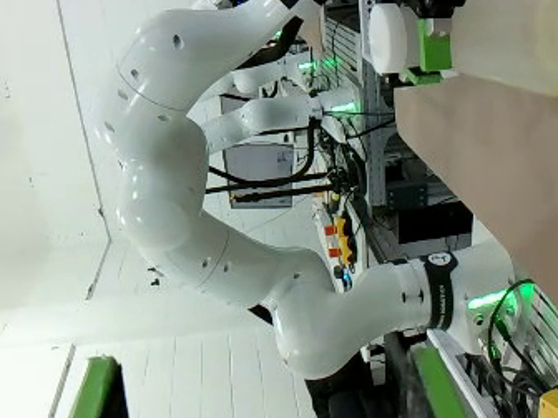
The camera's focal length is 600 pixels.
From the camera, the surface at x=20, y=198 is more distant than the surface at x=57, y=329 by 75 cm.
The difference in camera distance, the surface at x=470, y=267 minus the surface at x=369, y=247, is -118 cm.
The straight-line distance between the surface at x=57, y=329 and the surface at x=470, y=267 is 312 cm.
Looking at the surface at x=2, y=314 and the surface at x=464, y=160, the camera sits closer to the surface at x=464, y=160.
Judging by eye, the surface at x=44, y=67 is 391 cm from the camera.
